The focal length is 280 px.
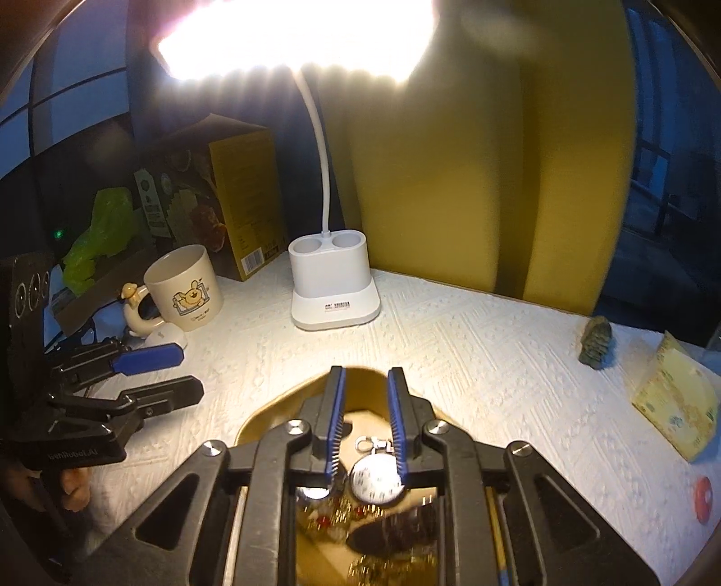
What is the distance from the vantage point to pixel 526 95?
180mm

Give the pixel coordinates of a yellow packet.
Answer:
(675, 400)

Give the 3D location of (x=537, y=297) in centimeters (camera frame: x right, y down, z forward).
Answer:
(22.1, -0.5, 30.5)

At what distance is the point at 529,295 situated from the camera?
314mm

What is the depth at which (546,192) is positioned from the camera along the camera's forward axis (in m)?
0.227

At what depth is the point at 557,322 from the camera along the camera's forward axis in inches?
10.73

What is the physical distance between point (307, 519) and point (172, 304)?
281 mm

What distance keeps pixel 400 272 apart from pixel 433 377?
0.594 ft

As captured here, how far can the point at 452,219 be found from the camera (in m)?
0.300

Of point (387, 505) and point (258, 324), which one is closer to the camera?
point (387, 505)

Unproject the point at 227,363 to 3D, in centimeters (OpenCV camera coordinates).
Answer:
(-14.7, 6.7, 26.3)

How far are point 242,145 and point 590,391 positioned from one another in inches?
20.04

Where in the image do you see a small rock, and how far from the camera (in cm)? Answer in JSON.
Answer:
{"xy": [597, 342], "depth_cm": 20.6}

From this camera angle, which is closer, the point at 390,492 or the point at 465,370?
the point at 390,492

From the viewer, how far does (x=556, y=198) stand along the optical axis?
0.221 m

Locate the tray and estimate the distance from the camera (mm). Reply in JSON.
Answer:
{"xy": [260, 423], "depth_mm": 159}

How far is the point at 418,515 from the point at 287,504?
7.7 cm

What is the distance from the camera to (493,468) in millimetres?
62

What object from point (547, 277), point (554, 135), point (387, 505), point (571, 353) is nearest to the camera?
point (387, 505)

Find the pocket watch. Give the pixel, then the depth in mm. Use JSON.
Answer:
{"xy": [376, 480], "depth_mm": 159}

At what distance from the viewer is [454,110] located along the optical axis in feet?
0.717
